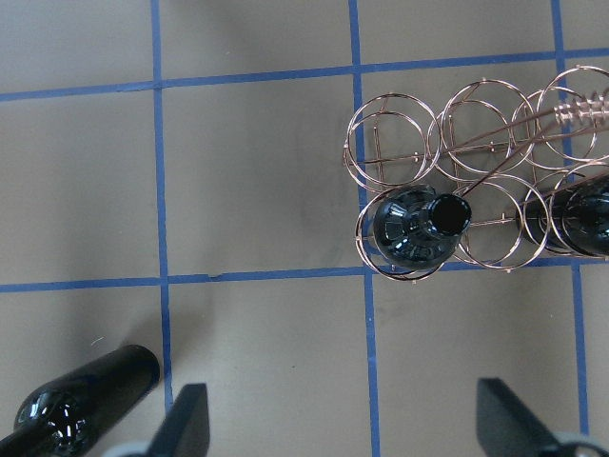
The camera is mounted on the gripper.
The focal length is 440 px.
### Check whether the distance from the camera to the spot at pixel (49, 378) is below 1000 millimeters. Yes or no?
yes

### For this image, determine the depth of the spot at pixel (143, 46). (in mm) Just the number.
540

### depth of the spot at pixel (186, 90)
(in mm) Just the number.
536

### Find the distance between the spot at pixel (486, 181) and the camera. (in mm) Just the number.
512

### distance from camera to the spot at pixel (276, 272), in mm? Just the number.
525

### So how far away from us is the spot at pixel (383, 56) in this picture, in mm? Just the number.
523

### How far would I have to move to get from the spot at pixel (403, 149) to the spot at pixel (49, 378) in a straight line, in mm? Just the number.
514

